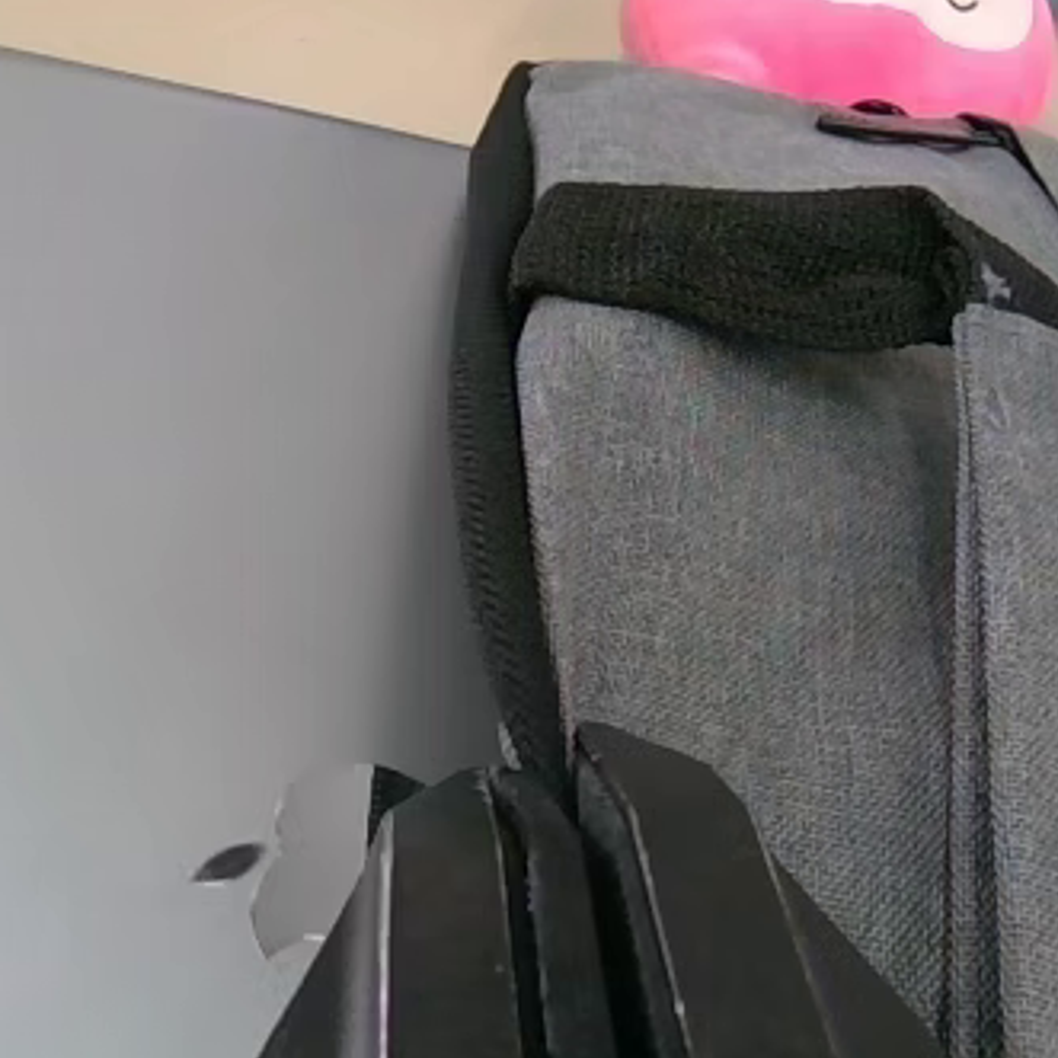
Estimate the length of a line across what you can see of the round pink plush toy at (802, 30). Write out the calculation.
Real size ~ 9.6 cm
Endpoints: (624, 30), (1053, 30)
Size in pixels = 1053 - 624 = 429 px
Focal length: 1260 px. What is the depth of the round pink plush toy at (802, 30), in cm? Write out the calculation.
Distance from the camera = focal length * real size / size in pixels = 1260 * 9.6 / 429 = 28.2 cm
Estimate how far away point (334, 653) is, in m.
0.14
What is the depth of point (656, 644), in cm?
11.3
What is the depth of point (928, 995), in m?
0.09
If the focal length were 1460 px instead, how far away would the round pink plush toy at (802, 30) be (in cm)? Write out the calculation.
Distance from the camera = focal length * real size / size in pixels = 1460 * 9.6 / 429 = 32.7 cm
